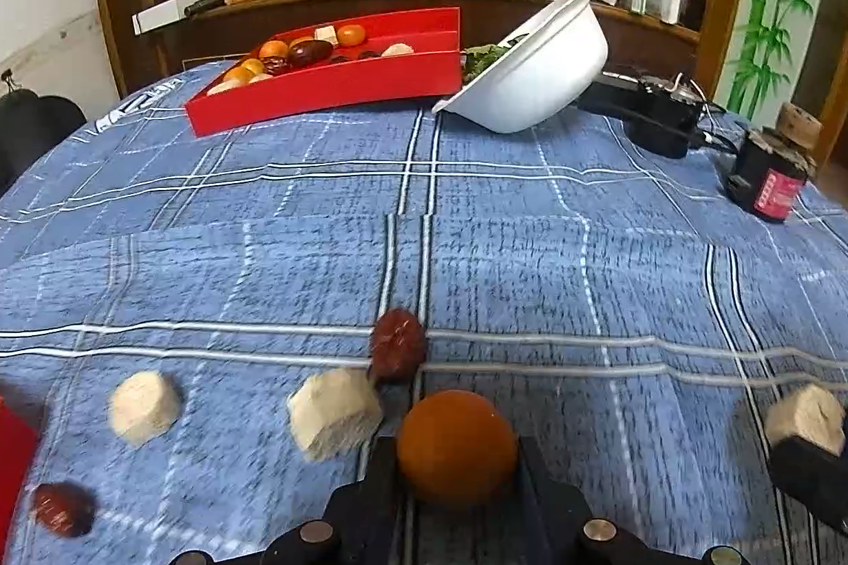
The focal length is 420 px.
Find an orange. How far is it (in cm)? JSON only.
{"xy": [458, 449], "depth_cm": 10.0}
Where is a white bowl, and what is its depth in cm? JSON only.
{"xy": [549, 67], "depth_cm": 20.1}
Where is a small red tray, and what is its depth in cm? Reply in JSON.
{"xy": [431, 70], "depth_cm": 26.1}
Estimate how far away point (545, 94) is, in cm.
21.7
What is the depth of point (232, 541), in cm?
10.8
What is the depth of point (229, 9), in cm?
54.7
